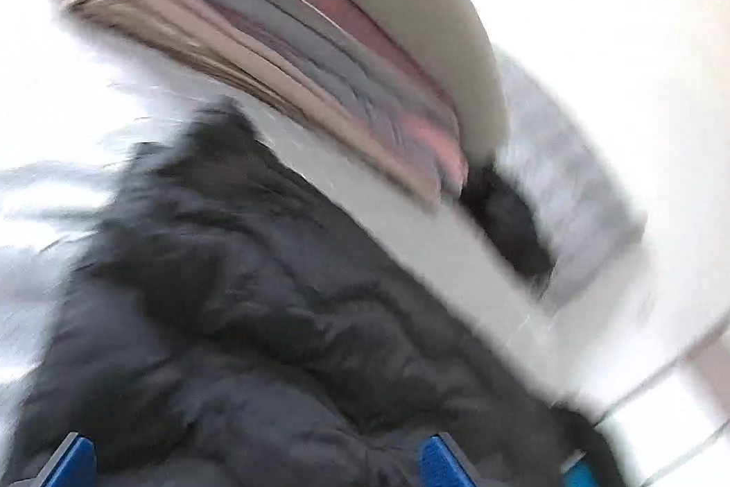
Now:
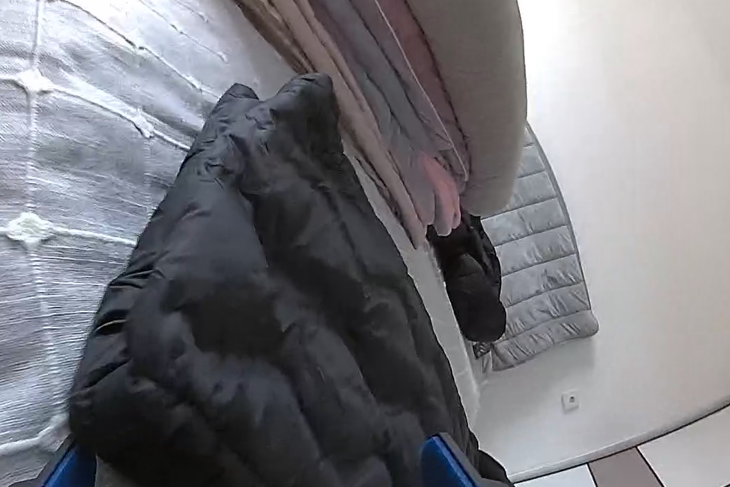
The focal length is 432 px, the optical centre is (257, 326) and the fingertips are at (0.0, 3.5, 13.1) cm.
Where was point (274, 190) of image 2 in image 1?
[164, 263]
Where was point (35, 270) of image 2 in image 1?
out of view
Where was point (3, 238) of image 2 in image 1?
out of view
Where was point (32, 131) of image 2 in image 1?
out of view
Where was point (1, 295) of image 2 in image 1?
out of view
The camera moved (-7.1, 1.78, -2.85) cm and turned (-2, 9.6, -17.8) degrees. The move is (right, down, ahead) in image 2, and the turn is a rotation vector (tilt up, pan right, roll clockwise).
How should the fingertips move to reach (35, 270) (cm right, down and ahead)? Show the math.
Same point in image 1: out of view, so can't triangulate
Depth ≈ 13.8 cm
Right of the camera ≈ -7.9 cm
Down from the camera ≈ -2.0 cm
Offset = (right, down, depth) - fingertips = (-7.9, -2.0, 13.8) - (0.0, 3.5, 13.1) = (-7.9, -5.5, 0.7) cm
Would the fingertips close on that exact spot? no
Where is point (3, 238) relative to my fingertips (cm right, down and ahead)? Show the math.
Same point in image 1: out of view, so can't triangulate
Depth ≈ 12.8 cm
Right of the camera ≈ -8.8 cm
Down from the camera ≈ -3.0 cm
Offset = (right, down, depth) - fingertips = (-8.8, -3.0, 12.8) - (0.0, 3.5, 13.1) = (-8.8, -6.5, -0.3) cm
Would the fingertips close on that exact spot? no
